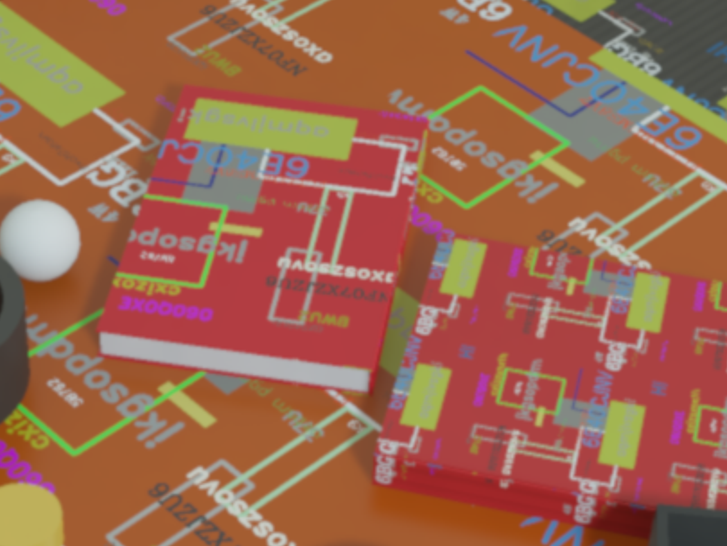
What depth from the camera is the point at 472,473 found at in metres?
1.016

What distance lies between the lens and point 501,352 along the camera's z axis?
3.520ft

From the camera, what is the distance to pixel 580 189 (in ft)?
3.929

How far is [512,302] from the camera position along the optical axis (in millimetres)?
1099

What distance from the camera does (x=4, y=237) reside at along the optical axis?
110.6cm

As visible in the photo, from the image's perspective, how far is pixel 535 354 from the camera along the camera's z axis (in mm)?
1073

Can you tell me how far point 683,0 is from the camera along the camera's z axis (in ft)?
8.013

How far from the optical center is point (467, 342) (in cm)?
107.7

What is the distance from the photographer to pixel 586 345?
1.079 meters
